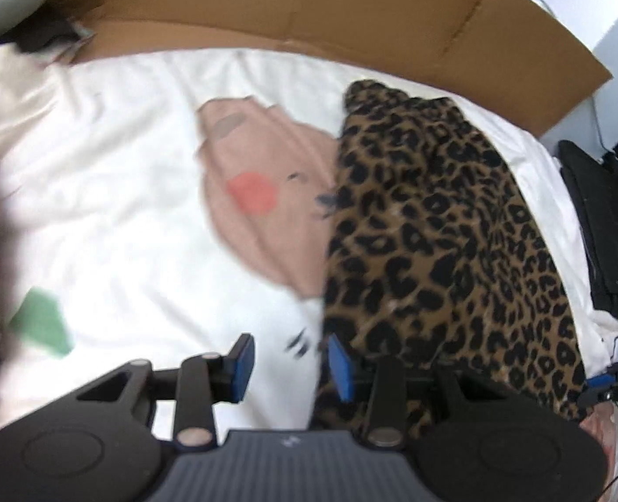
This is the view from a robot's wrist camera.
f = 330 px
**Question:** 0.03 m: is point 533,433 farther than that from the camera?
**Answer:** Yes

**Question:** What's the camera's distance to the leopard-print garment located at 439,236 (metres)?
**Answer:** About 0.234 m

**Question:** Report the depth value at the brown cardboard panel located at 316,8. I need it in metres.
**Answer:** About 0.313 m

